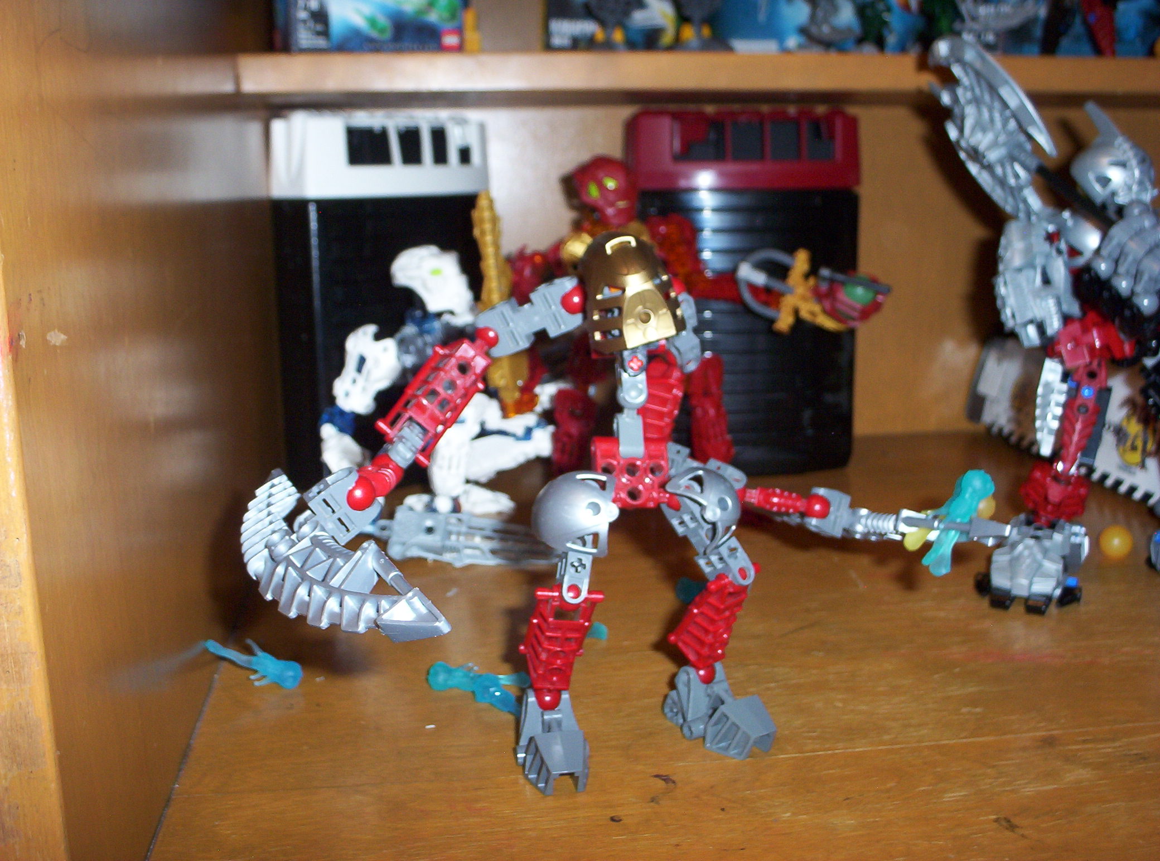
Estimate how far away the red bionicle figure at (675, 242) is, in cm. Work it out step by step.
Edges: (585, 161), (583, 463)
True size ≈ 18.5 cm
Apparent size = √((585 − 583)² + (463 − 161)²) = 302 px
Focal length ≈ 1200 px
Depth = focal length × true size / apparent size = 1200 × 18.5 / 302 = 73.5 cm
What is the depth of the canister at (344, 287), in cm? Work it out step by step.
Edges: (310, 110), (310, 484)
True size ≈ 23.9 cm
Apparent size = 484 − 110 = 374 px
Depth = focal length × true size / apparent size = 1200 × 23.9 / 374 = 76.7 cm
